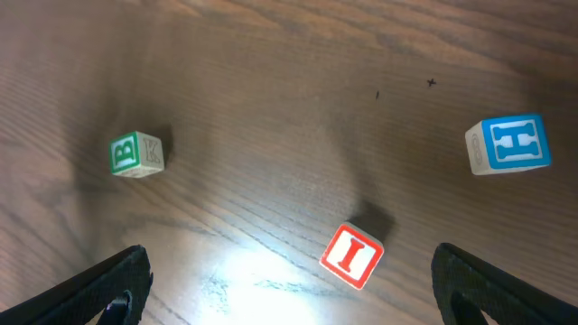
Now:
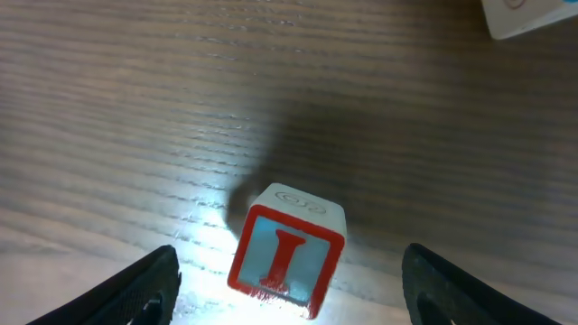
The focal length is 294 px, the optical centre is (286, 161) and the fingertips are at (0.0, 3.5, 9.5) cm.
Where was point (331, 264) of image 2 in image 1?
[374, 262]
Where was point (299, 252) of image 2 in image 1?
[359, 252]
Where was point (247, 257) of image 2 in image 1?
[333, 249]
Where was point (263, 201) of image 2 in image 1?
[346, 225]
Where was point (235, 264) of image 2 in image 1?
[326, 251]
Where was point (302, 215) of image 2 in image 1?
[365, 234]
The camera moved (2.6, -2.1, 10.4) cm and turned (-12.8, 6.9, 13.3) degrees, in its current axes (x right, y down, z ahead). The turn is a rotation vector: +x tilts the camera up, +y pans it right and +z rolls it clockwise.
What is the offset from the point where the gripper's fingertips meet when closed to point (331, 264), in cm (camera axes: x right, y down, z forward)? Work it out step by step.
Same point in image 1: (374, 262)
Lens distortion: small
With the camera's turn undone = (374, 262) rotated by (12.8, -6.9, -13.3) degrees = (346, 174)
Disparity in y = 174 - 264 = -90 px
Pixels from centre = 174 - 161 = 13 px
Depth = (focal length * move down - pixels from centre * move ahead) / disparity = (294 * (-2.1) - 13 * 10.4) / (-90) = (-617.4 - 135.2) / (-90) = -752.6 / (-90) = 8.4 cm
Right of the camera = (x - centre x) * depth / focal length = (331 - 286) * 8.4 / 294 = 1.3 cm
Down from the camera = (y - centre y) * depth / focal length = (264 - 161) * 8.4 / 294 = 2.9 cm
From the fingertips = (right, down, depth) - fingertips = (1.3, 2.9, 8.4) - (0.0, 3.5, 9.5) = (1.3, -0.6, -1.1) cm
Between the fingers? yes
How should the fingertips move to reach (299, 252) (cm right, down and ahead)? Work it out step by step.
Same point in image 1: (359, 252)
Lens distortion: small
With the camera's turn undone = (359, 252) rotated by (12.8, -6.9, -13.3) degrees = (331, 169)
Disparity in y = 169 - 252 = -83 px
Pixels from centre = 169 - 161 = 8 px
Depth = (focal length * move down - pixels from centre * move ahead) / disparity = (294 * (-2.1) - 8 * 10.4) / (-83) = (-617.4 - 83.2) / (-83) = -700.6 / (-83) = 8.4 cm
Right of the camera = (x - centre x) * depth / focal length = (299 - 286) * 8.4 / 294 = 0.4 cm
Down from the camera = (y - centre y) * depth / focal length = (252 - 161) * 8.4 / 294 = 2.6 cm
From the fingertips = (right, down, depth) - fingertips = (0.4, 2.6, 8.4) - (0.0, 3.5, 9.5) = (0.4, -0.9, -1.1) cm
Between the fingers? maybe
